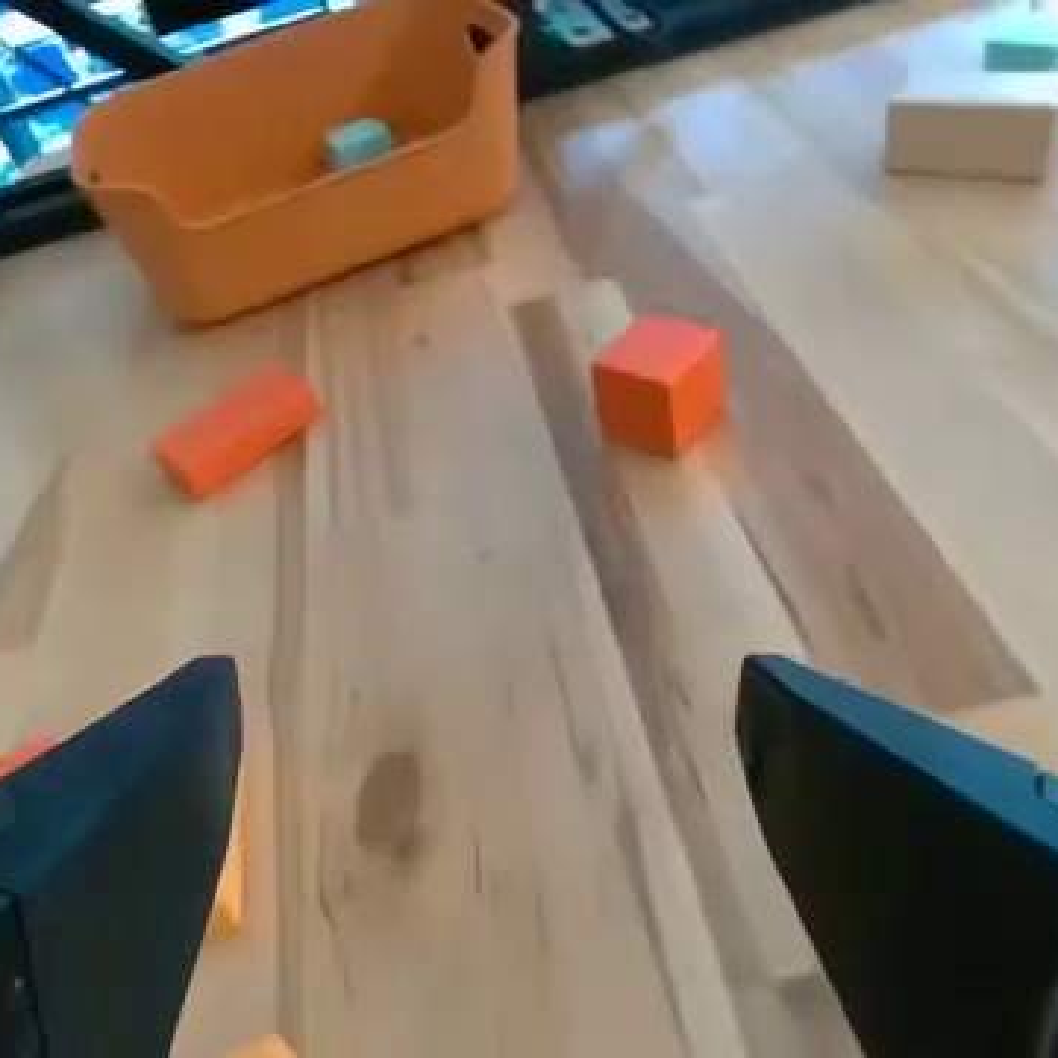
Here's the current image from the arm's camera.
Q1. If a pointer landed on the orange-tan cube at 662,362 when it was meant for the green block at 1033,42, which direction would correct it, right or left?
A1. right

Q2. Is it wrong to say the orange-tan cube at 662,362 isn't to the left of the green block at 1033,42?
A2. yes

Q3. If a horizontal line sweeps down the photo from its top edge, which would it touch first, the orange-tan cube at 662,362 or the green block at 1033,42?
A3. the green block

